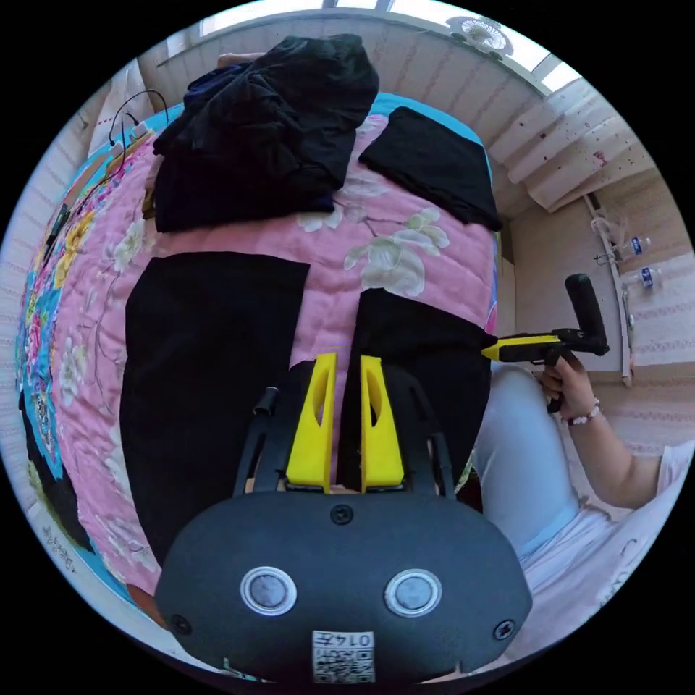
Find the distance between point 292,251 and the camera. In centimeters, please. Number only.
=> 22.0
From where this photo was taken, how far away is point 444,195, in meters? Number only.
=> 0.243
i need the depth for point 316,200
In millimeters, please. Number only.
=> 214
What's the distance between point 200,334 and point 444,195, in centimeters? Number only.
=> 39.4
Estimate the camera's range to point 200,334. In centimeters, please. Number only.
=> 19.7
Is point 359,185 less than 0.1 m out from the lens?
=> nope
